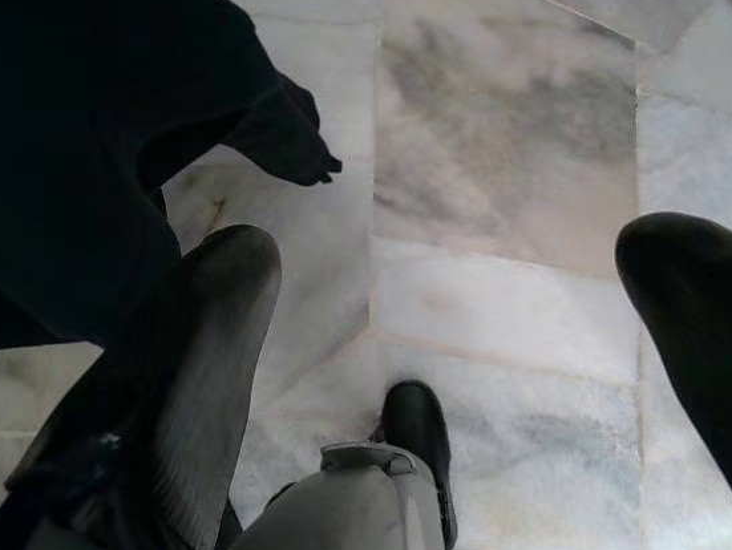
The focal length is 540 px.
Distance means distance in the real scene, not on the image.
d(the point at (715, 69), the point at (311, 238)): 51.4 cm
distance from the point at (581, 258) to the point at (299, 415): 37.4 cm
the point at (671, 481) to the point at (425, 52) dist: 56.5 cm
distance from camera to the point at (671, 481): 58.1 cm
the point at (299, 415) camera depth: 64.5 cm
